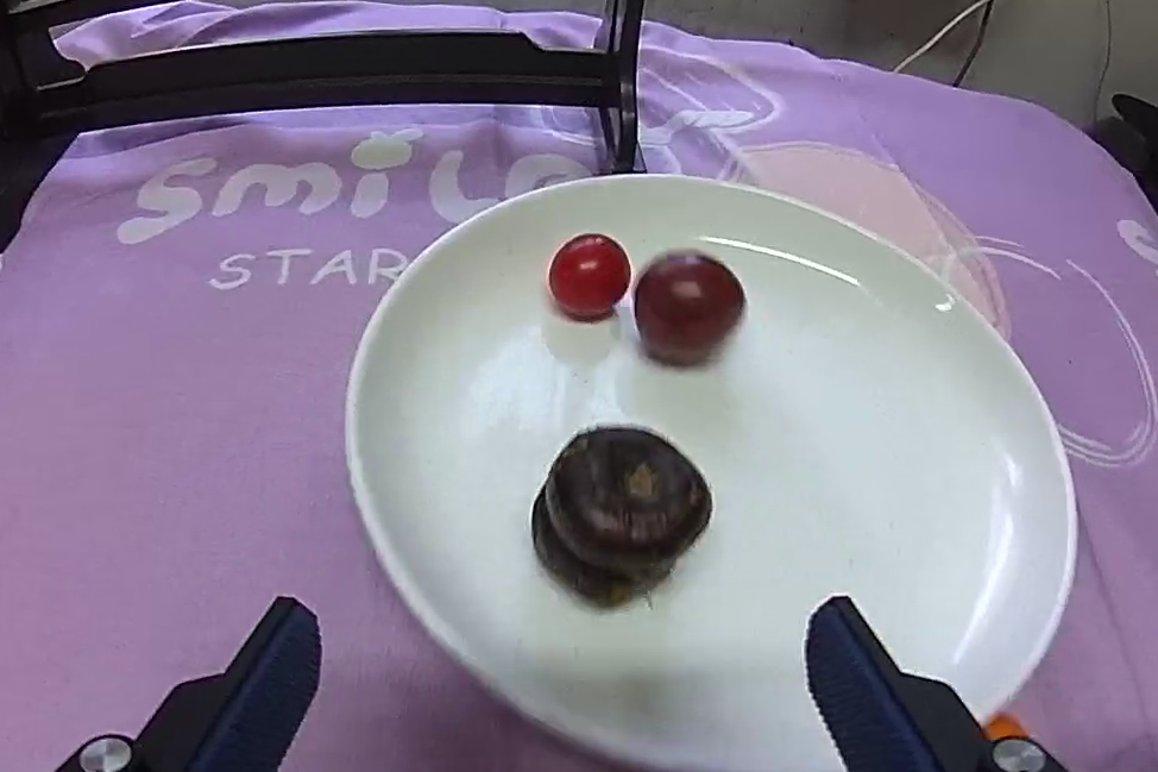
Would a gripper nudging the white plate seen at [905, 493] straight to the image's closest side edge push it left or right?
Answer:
Right
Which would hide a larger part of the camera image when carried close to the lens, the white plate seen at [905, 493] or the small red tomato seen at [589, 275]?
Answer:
The white plate
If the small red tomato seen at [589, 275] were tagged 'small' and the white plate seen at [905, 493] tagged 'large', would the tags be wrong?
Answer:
No
